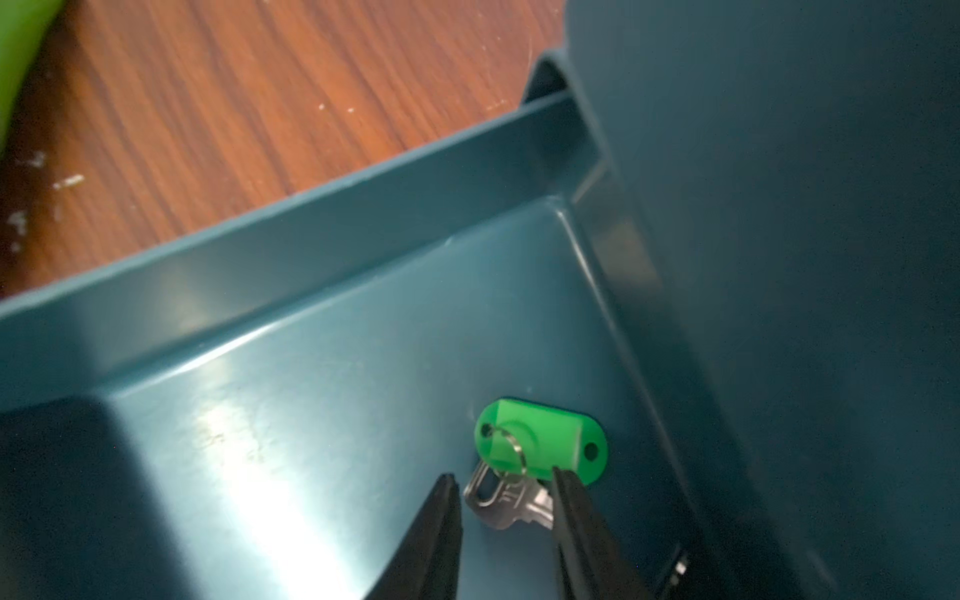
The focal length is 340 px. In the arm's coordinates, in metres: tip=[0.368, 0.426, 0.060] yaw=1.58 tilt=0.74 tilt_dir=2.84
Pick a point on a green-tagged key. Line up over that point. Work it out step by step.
Green-tagged key: pixel (531, 438)
Spot straight below the gripper: (469, 469)
Gap right in the picture ≈ 0.021 m
Gap up in the picture ≈ 0.010 m
Picture right, in the arm's axes = (cos(yaw), sin(yaw)) = (cos(1.58), sin(1.58)) = (-0.009, 1.000)
Picture up, in the arm's axes = (-sin(yaw), cos(yaw)) = (-1.000, -0.009)
Move = gap right × picture right + gap up × picture up = 0.021 × (-0.009, 1.000) + 0.010 × (-1.000, -0.009) = (-0.010, 0.021) m
Target = tip + move = (0.368, 0.426) + (-0.010, 0.021) = (0.358, 0.447) m
Length of the move = √((-0.010)² + 0.021²) = 0.023 m
Lined up before the move (within 0.02 m)? 0.023 ≥ 0.02, so no
